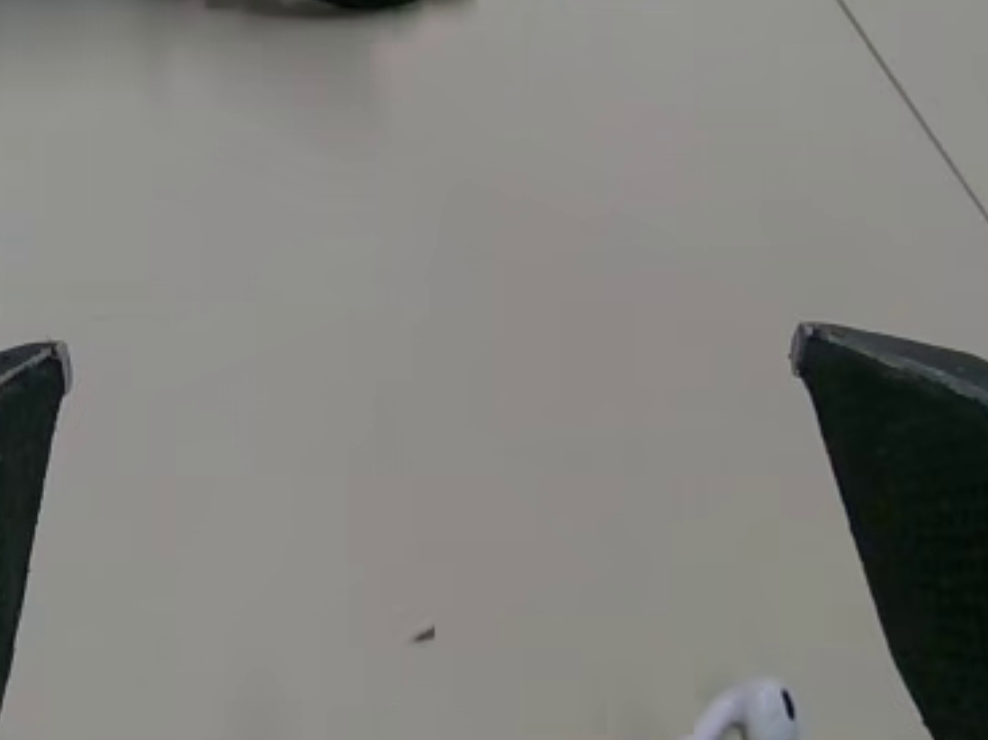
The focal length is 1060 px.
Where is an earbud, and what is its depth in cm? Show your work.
Position in the image: (759, 706)
Endpoints: (681, 737), (794, 712)
Span in the image = √((794 - 681)² + (737 - 712)²) = 116 px
Real span ≈ 2.9 cm
Distance from the camera = focal length · real span / span in the image = 1060 · 2.9 / 116 = 26.5 cm
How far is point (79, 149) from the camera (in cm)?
35.8
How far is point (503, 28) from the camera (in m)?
0.43
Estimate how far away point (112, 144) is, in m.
0.36
